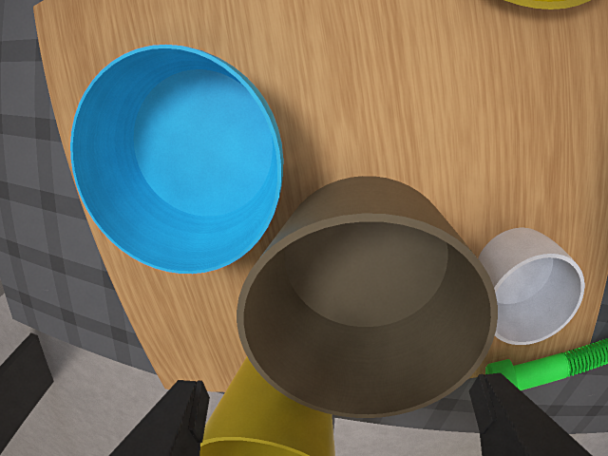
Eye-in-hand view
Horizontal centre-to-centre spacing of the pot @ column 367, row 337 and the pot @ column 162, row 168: 11.7cm
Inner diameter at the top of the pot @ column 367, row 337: 11.1cm
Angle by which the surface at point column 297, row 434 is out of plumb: 8 deg
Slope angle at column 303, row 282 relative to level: 0 deg
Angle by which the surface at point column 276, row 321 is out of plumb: 6 deg
